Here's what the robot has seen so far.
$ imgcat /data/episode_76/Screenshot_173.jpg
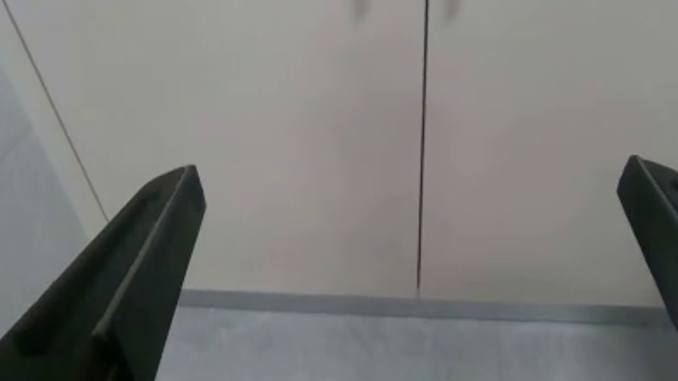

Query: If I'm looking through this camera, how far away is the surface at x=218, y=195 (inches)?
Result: Around 26.9 inches.
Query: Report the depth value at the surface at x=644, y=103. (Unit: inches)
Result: Around 21.1 inches.
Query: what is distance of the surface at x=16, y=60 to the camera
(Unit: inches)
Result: Around 23.0 inches.
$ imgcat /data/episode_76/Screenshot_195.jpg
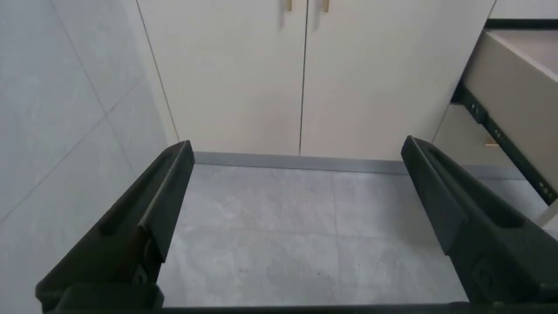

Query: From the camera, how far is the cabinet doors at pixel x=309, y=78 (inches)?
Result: Around 30.0 inches.
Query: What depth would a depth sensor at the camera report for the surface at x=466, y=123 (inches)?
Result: Around 32.2 inches.
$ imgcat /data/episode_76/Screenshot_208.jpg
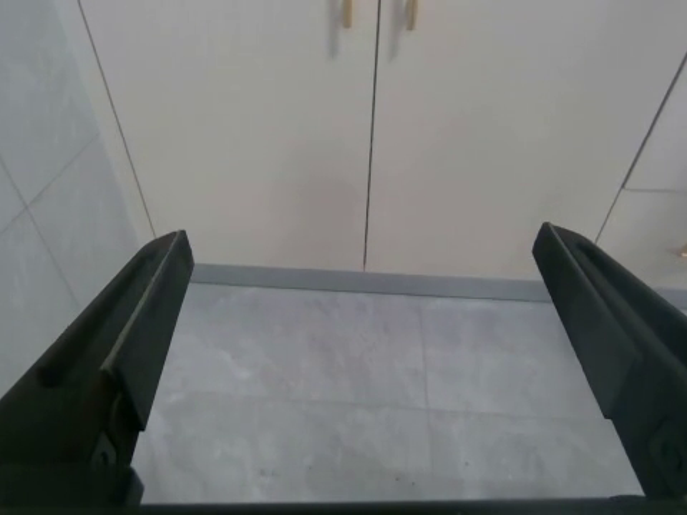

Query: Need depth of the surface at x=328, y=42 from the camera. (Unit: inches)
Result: Around 24.7 inches.
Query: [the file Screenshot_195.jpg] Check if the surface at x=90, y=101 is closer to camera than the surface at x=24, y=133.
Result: No.
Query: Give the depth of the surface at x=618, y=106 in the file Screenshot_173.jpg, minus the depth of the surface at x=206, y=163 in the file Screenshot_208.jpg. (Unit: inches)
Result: -8.7 inches.
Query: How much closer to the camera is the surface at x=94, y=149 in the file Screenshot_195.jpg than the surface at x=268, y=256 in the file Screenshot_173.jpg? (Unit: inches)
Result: 5.7 inches.
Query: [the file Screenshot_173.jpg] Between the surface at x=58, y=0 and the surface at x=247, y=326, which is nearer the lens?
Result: The surface at x=58, y=0.
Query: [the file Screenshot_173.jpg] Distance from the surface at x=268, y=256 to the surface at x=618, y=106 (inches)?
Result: Around 17.9 inches.
